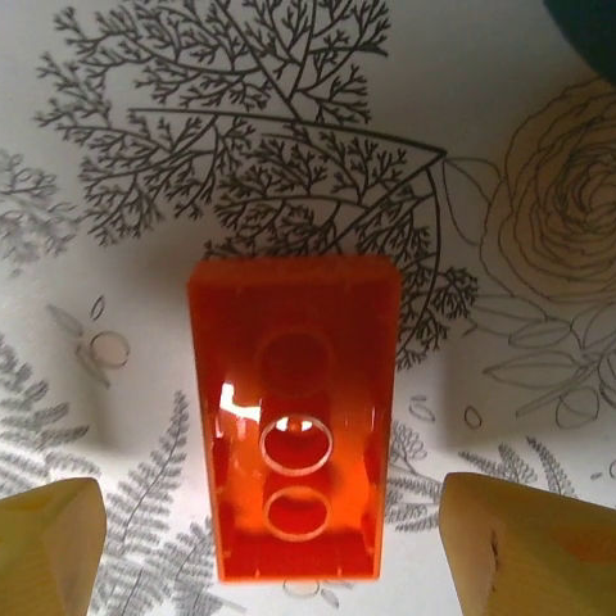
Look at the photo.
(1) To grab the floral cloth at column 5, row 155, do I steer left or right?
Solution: That's left.
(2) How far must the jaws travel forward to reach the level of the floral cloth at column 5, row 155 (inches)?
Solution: 0.6 inches in the pointing direction.
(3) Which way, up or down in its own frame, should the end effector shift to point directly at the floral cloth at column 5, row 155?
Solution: Go up.
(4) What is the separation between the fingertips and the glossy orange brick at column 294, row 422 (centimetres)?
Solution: Something like 1.7 centimetres.
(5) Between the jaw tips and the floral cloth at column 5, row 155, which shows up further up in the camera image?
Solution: The floral cloth at column 5, row 155 is further up in the camera image.
